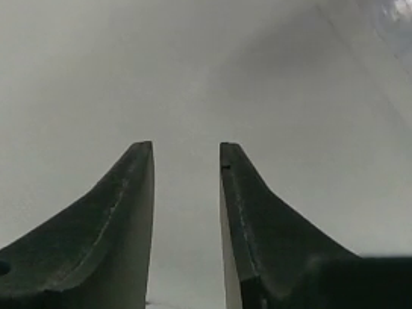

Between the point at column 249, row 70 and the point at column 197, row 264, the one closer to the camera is the point at column 249, row 70.
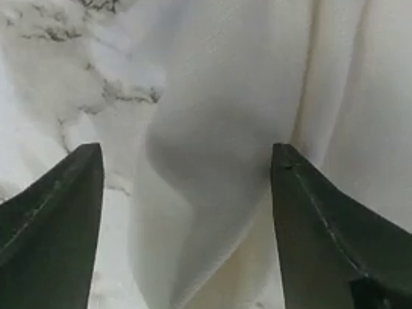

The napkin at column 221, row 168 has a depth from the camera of 162 millimetres.
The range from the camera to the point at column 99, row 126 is 201 millimetres.
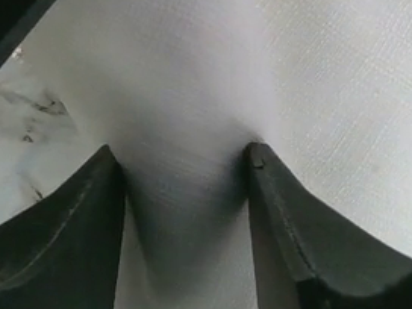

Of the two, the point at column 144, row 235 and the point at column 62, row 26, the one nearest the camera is the point at column 62, row 26.
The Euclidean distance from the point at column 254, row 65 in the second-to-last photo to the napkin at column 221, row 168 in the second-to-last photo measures 29 millimetres.
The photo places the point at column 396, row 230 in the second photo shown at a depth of 92 millimetres.
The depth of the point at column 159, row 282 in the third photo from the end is 224 millimetres.
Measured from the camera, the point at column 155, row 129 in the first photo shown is 190 millimetres away.
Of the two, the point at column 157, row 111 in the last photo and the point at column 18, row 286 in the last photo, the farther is the point at column 157, row 111 in the last photo.
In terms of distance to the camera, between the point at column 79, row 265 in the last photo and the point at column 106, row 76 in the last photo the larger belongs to the point at column 106, row 76 in the last photo.
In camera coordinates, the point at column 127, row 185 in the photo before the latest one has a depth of 207 millimetres.
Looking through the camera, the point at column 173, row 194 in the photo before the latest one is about 162 millimetres away.
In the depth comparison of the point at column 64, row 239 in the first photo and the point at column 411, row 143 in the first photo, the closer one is the point at column 64, row 239 in the first photo.
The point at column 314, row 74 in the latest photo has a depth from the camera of 153 millimetres.
